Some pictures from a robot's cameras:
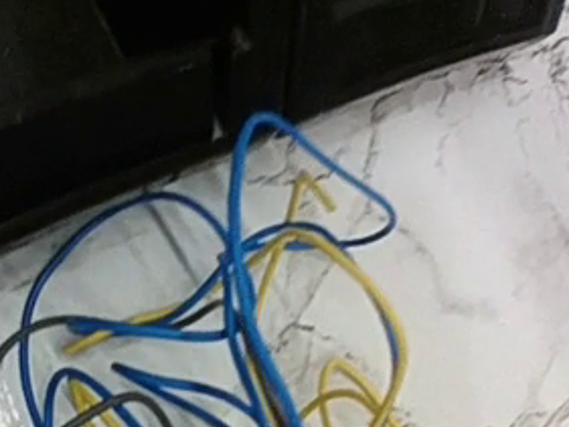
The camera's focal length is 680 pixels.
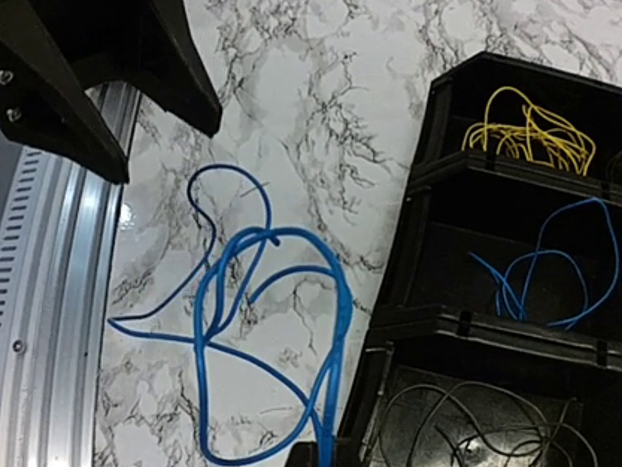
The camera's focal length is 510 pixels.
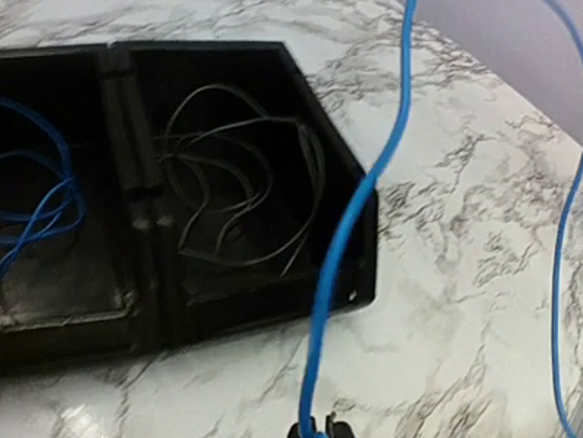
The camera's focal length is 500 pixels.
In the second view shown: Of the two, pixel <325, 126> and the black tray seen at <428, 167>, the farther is pixel <325, 126>.
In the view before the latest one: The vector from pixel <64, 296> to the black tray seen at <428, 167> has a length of thirty-one centimetres.
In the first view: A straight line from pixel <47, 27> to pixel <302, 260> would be nine centimetres long.
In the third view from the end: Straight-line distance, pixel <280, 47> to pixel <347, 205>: seven centimetres.
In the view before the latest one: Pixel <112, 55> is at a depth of twenty-one centimetres.
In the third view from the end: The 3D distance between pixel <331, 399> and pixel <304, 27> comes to nine centimetres.
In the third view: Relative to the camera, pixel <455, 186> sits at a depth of forty-two centimetres.
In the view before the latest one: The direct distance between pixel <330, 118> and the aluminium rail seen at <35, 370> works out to thirty-four centimetres.
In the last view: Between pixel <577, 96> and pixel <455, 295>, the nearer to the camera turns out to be pixel <455, 295>.
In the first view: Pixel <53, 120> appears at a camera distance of eleven centimetres.
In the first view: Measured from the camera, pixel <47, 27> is sixteen centimetres away.
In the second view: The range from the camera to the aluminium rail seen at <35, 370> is thirty-six centimetres.
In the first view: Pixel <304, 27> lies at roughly thirteen centimetres from the camera.
